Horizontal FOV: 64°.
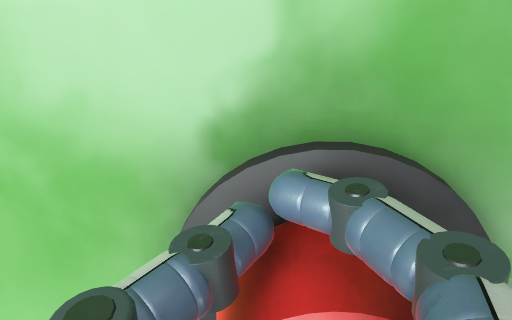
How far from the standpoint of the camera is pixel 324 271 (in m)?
0.106

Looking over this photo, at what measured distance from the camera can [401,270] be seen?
0.076m

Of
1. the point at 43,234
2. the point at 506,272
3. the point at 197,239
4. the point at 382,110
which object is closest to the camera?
the point at 506,272

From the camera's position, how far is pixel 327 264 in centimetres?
10.8

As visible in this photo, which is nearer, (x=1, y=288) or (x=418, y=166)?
(x=418, y=166)

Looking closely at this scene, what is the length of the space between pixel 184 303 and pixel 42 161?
3.55 inches

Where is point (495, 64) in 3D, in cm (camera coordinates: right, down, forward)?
(7.0, -2.8, 11.9)

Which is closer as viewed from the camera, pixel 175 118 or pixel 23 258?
pixel 175 118

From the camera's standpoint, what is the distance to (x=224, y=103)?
131 millimetres

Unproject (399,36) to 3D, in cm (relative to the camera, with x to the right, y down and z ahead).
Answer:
(4.2, -3.6, 11.9)

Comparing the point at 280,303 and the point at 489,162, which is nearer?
the point at 280,303

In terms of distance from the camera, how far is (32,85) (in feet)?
0.444

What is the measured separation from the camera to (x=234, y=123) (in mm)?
134

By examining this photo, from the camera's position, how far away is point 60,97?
0.446ft

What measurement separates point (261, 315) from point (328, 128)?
0.202 feet

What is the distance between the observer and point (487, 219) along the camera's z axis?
0.451ft

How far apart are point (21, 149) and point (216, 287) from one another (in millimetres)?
95

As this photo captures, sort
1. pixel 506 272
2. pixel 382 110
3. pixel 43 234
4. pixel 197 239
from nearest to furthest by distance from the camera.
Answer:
1. pixel 506 272
2. pixel 197 239
3. pixel 382 110
4. pixel 43 234

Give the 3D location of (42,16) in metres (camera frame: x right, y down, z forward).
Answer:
(-0.067, -0.045, 0.127)

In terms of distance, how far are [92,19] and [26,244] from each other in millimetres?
93

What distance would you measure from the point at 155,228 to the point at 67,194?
0.113ft

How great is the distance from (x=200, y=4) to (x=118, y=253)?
97 mm

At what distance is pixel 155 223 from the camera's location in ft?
0.494
